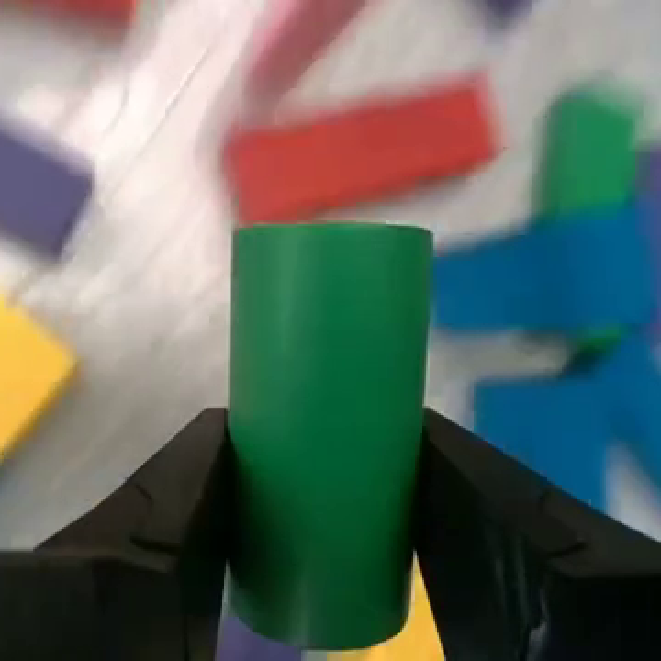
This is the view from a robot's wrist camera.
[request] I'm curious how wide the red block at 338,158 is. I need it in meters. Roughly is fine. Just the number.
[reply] 0.03
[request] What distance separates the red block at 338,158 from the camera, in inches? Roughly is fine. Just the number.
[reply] 7
